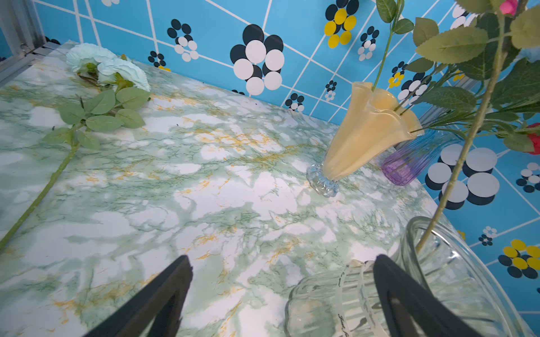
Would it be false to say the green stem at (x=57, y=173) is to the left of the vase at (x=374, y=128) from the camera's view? No.
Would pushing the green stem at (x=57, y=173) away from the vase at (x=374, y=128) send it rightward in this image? No.
